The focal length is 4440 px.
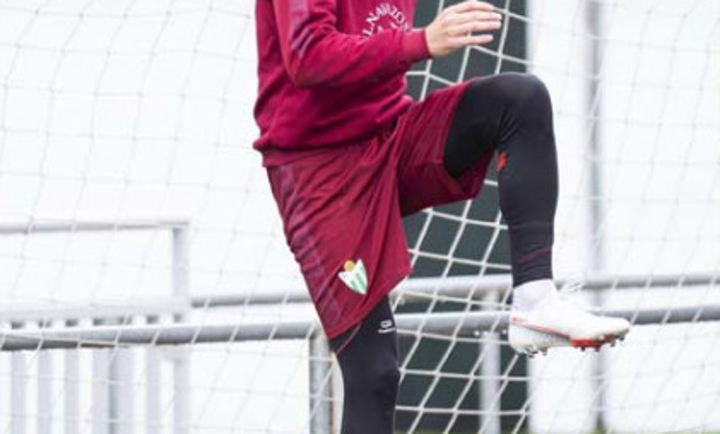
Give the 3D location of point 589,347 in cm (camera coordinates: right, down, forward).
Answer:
(52, 29, 999)

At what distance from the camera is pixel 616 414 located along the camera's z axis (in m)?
21.3

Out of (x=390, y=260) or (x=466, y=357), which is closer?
(x=390, y=260)

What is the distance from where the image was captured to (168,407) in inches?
631

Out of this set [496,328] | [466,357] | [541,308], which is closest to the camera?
[541,308]

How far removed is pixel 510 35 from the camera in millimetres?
28354

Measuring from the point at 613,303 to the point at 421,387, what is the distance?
6688mm

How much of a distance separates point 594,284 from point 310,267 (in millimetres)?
5708

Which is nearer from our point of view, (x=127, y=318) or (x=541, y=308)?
(x=541, y=308)

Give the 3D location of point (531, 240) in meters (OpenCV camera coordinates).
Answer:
(0.40, 0.05, 10.31)

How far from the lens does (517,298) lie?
10294mm

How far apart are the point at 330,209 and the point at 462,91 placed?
425 millimetres

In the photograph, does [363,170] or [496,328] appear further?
[496,328]

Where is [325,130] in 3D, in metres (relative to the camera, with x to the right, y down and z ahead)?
(-0.08, -0.20, 10.40)

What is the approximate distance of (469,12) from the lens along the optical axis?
9.95 m

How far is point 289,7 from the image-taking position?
391 inches

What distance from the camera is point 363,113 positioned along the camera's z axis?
34.2 feet

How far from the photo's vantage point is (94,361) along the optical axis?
14812 mm

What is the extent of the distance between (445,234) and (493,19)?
16938mm

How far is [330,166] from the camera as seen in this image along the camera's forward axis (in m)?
10.4

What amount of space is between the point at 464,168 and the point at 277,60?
20.1 inches

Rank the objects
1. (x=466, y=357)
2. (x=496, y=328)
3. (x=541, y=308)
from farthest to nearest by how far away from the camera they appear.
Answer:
(x=466, y=357) > (x=496, y=328) > (x=541, y=308)

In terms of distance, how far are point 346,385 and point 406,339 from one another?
36.4ft
